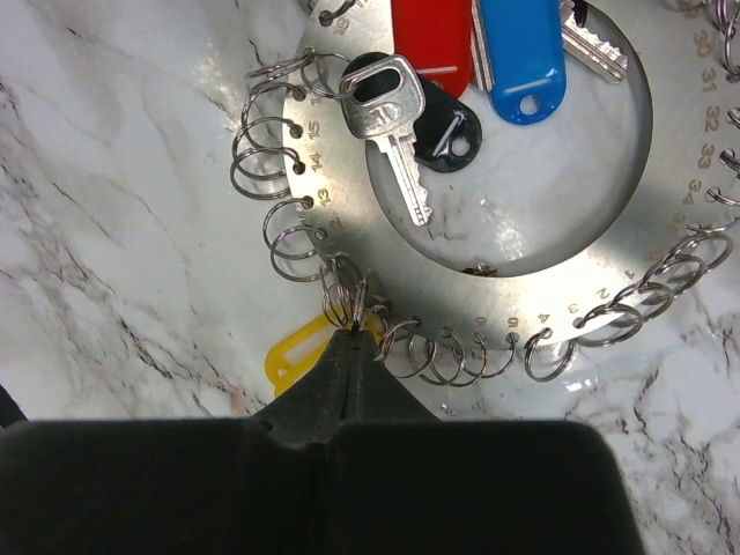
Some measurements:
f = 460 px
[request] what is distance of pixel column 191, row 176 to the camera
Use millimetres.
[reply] About 158 mm
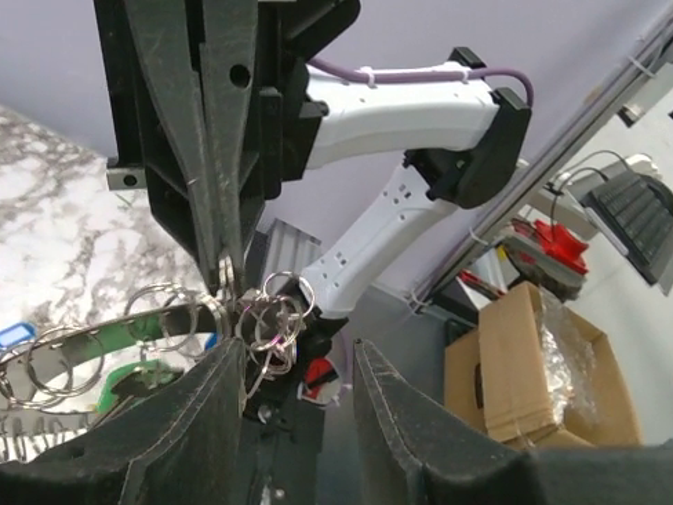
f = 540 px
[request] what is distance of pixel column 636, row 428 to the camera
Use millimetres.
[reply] About 735 mm
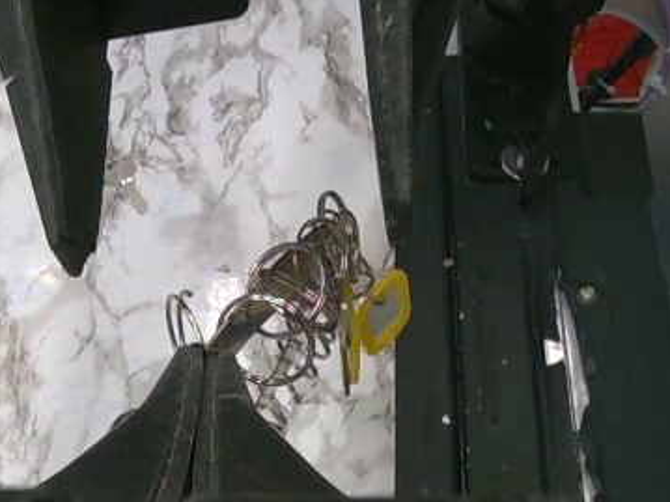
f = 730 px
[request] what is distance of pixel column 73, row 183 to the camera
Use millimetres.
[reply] About 142 mm
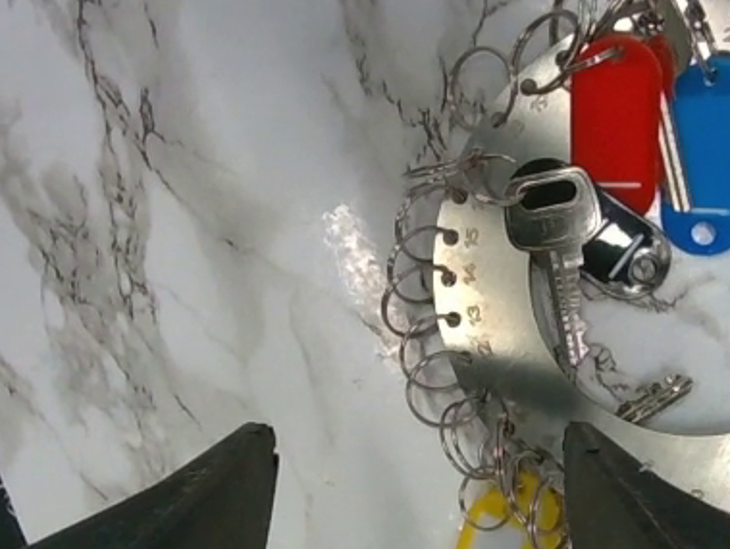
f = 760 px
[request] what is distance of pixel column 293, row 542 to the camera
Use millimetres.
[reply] About 232 mm
